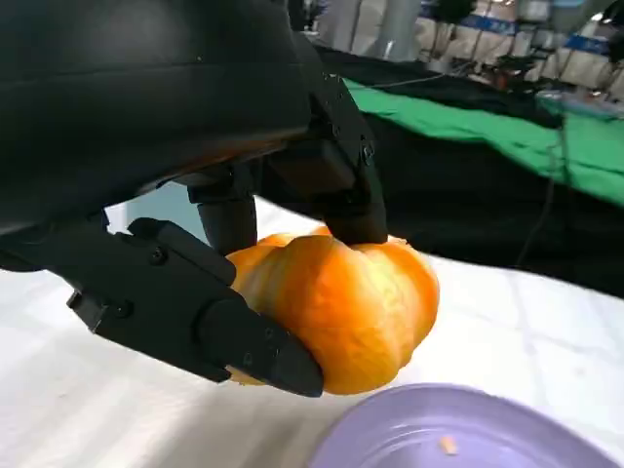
Q1. The surface at 128,432 to the surface at 529,239, how far?
1. 1.76 m 2. 1.02 m 3. 3.03 m 4. 0.59 m
A1. 4

Q2. I want to know how far the surface at 545,41 is from the camera.
1. 1.90 m 2. 0.87 m
A2. 2

Q3. Depth estimate for the surface at 130,410, please.
1. 0.33 m 2. 0.13 m 3. 0.21 m
A3. 3

